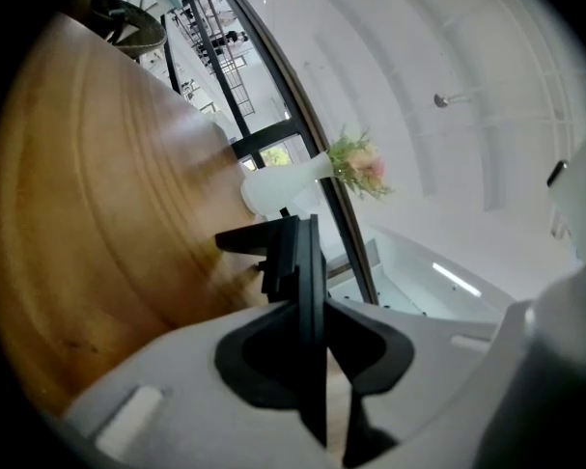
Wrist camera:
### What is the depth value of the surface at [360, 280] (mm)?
~650 millimeters

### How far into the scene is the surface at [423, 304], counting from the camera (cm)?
~289.0 centimeters

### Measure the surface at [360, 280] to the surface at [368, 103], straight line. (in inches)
~180.6 inches

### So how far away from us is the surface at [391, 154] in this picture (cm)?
~304.1 centimeters

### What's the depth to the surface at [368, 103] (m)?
~2.770 meters

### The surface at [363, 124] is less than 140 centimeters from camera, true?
No

